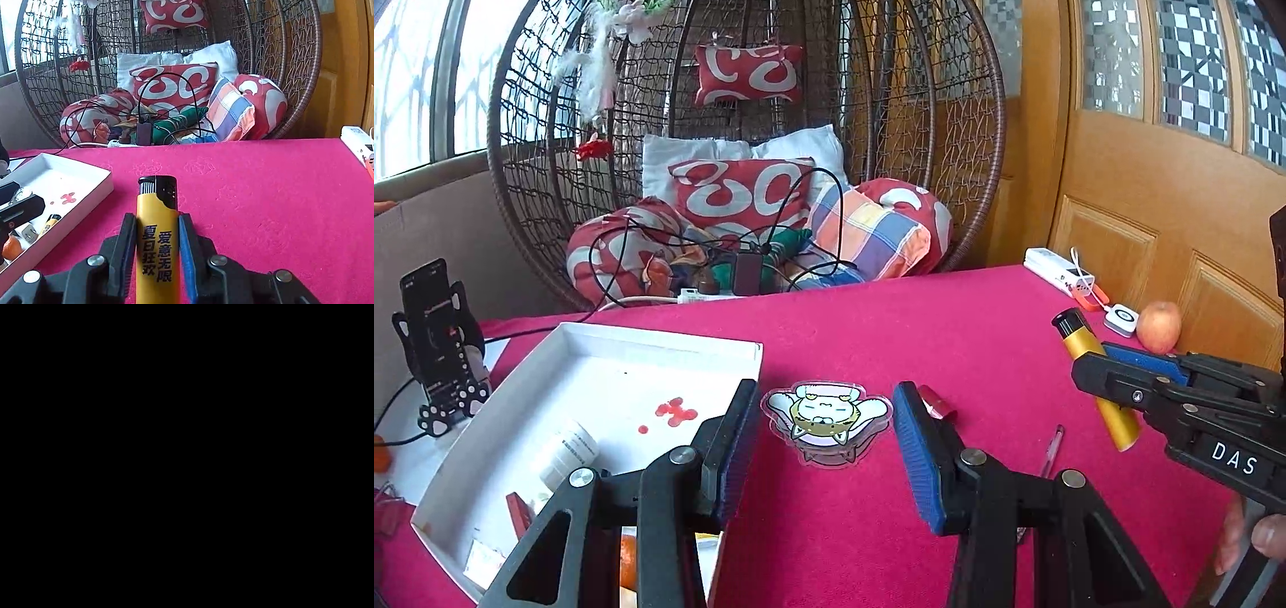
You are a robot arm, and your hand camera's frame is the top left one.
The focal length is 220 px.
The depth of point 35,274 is 5.4 cm.
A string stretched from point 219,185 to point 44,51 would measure 79.4 cm.
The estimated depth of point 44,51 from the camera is 64.0 cm.
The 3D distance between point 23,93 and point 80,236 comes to 54.6 cm.
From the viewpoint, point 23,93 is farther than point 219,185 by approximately 15.2 cm.
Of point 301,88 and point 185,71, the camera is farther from point 185,71.
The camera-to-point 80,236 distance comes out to 28.8 cm.
